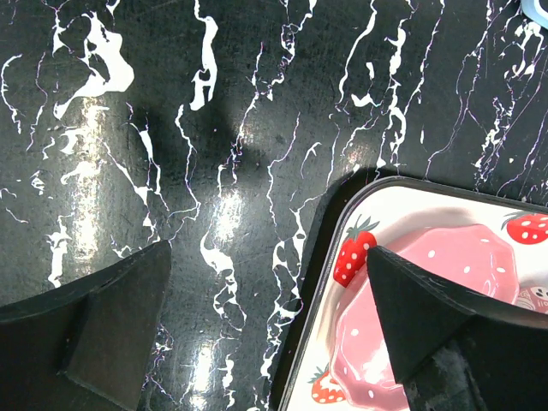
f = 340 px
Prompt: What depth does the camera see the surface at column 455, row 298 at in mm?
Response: About 86 mm.

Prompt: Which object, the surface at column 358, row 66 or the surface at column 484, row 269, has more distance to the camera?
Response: The surface at column 484, row 269.

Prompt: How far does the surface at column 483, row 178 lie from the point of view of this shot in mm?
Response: About 290 mm.

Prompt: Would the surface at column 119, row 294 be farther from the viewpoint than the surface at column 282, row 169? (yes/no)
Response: No.

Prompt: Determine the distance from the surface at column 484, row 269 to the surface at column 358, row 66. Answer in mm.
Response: About 221 mm.

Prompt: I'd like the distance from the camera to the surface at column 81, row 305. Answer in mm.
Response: About 81 mm.

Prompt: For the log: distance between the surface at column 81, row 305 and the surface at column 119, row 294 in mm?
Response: About 19 mm.

